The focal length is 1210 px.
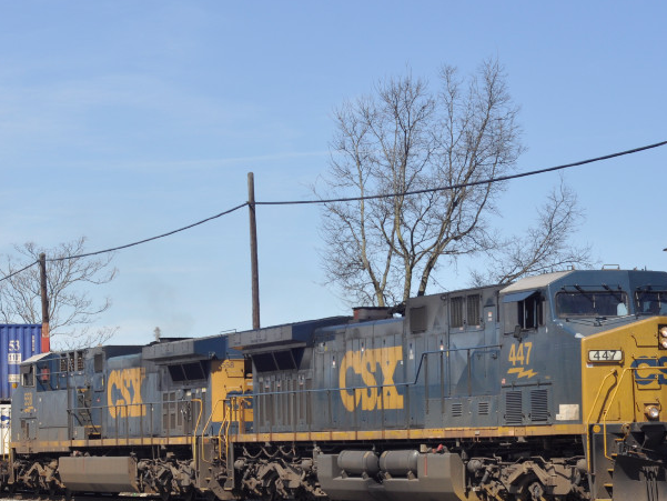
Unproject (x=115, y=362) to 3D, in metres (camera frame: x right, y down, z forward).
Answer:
(-5.29, 2.73, 29.24)

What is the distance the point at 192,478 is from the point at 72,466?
4787mm

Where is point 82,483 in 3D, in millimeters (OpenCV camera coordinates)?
(-6067, 5646, 28937)

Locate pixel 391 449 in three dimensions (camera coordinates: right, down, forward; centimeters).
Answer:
(103, 356, 2176)

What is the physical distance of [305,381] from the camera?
78.2ft

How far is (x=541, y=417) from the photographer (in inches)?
733

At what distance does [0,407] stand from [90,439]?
16.6 feet

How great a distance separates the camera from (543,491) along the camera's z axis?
18.7m

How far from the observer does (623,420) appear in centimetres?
1788

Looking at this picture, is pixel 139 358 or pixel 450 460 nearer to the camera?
pixel 450 460

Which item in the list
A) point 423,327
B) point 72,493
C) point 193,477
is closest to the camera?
point 423,327

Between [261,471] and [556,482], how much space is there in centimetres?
773

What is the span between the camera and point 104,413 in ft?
95.7

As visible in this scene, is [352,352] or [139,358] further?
[139,358]

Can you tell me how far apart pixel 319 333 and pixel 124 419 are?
7.08 m

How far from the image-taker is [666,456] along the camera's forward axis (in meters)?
17.8

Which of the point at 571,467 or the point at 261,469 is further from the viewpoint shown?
the point at 261,469

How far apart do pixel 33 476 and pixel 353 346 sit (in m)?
12.8

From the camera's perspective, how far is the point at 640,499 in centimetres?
1756

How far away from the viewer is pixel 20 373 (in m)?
32.6

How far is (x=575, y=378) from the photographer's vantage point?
1806 centimetres

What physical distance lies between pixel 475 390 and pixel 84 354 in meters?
13.3

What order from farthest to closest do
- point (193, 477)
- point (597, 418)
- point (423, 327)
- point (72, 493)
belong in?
point (72, 493)
point (193, 477)
point (423, 327)
point (597, 418)
